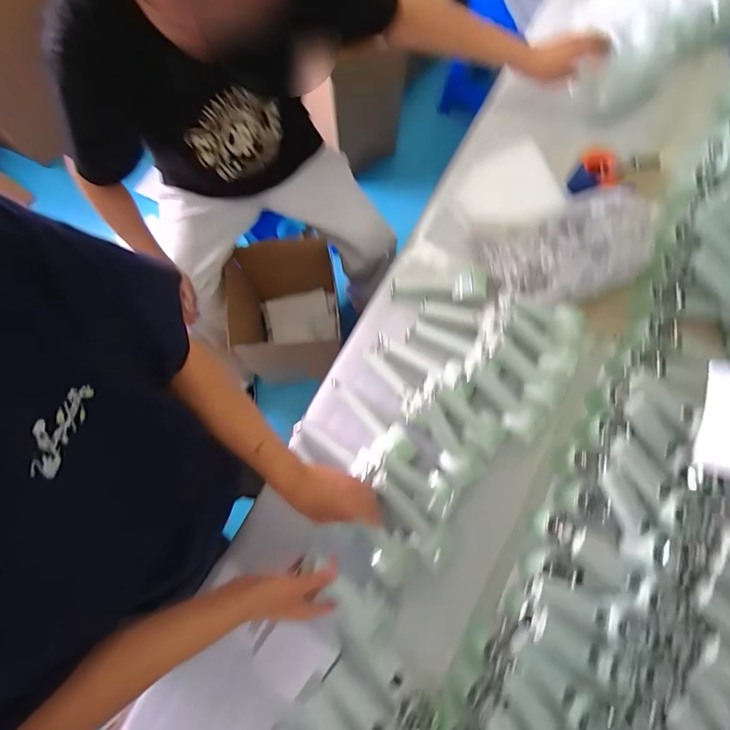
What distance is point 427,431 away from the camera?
695 millimetres

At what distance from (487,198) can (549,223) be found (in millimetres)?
131

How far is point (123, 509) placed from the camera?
0.39m

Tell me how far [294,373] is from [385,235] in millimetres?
501

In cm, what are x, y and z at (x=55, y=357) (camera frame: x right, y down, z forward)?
(-24.5, -0.6, 32.5)

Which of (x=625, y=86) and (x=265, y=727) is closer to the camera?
(x=265, y=727)

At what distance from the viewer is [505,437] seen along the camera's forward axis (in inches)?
27.16

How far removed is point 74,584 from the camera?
1.159ft

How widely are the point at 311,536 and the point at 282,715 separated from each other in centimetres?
26.2

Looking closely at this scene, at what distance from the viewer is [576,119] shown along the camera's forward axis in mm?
867

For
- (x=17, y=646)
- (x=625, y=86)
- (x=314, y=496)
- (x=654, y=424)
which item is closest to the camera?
(x=17, y=646)

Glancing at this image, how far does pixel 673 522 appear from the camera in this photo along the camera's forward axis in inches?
24.74

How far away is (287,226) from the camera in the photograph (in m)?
1.12

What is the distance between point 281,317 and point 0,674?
1.12m

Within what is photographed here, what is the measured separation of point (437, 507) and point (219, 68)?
0.82m

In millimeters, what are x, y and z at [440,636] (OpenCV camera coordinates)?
(130, 468, 709)

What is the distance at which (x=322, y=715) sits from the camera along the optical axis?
62.6 centimetres

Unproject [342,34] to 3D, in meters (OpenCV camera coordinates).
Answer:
(-0.045, -0.659, 0.818)

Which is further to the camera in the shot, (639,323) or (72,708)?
(639,323)

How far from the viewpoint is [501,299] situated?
2.251 ft

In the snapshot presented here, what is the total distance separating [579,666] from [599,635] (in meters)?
0.05

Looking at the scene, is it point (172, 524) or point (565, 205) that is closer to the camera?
point (172, 524)

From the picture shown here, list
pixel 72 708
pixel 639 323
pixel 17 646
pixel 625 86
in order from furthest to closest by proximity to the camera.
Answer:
pixel 625 86, pixel 639 323, pixel 72 708, pixel 17 646
